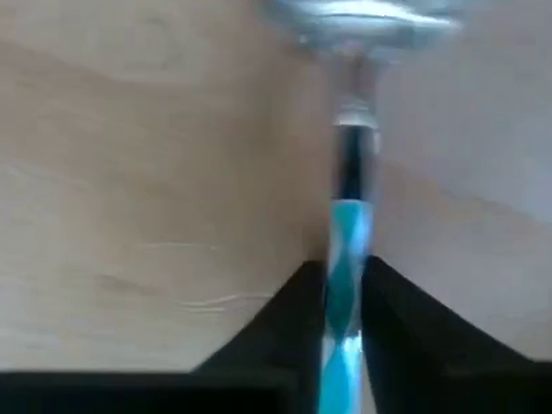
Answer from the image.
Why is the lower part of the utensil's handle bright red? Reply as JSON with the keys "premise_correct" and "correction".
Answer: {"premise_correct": false, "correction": "The lower part of the handle is teal blue with pale, shiny patches, not bright red."}
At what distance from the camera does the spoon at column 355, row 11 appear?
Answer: ~8.2 cm
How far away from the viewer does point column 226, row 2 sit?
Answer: ~8.7 cm
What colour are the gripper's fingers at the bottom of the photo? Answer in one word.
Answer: black
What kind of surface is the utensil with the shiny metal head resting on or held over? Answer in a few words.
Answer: a light wooden surface
